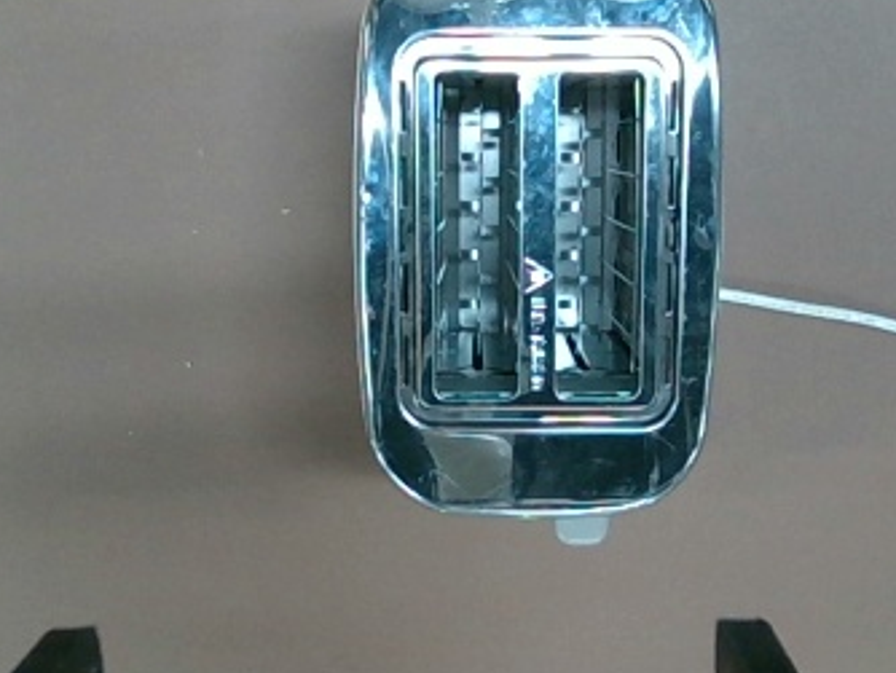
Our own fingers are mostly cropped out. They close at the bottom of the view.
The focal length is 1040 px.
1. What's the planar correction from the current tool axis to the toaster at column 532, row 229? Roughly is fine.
Right by 4 cm, up by 4 cm
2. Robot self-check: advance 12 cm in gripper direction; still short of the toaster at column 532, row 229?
Yep
